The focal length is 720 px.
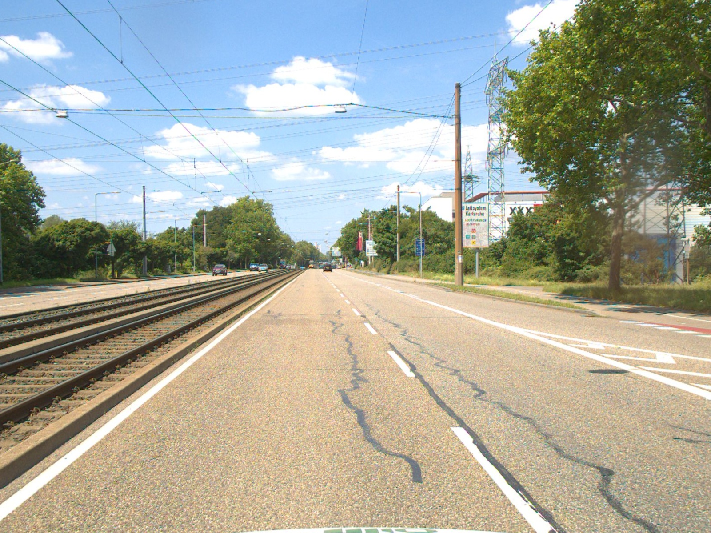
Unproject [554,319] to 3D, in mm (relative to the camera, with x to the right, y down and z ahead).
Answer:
(5465, 1394, 19831)

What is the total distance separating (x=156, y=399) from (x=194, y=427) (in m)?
1.36

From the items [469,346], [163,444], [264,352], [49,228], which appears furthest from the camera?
[49,228]

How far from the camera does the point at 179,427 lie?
669 centimetres

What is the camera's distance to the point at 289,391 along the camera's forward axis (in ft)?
28.2

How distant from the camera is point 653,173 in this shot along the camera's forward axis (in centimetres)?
3109

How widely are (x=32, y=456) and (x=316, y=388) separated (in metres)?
4.02

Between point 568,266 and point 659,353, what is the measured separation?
44281 mm

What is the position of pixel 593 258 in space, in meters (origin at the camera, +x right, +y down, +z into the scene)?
(18.29, -0.57, 55.56)

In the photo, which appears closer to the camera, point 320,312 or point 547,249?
point 320,312

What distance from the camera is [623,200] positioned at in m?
34.1

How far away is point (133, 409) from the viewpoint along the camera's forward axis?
7441 millimetres

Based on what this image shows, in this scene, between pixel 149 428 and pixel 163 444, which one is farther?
pixel 149 428

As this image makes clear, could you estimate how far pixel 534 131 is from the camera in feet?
82.7

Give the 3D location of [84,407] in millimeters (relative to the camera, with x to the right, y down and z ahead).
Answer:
(-3069, 1525, 8089)

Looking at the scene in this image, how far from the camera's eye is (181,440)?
20.5ft

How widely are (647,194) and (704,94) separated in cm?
965

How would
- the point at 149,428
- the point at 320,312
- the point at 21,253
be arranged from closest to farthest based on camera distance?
the point at 149,428
the point at 320,312
the point at 21,253

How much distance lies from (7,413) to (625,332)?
13.1m

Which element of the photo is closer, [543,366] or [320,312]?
[543,366]

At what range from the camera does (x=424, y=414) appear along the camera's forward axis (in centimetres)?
744

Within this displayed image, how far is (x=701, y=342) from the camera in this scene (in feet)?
47.2

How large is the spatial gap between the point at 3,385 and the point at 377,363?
5.41 metres
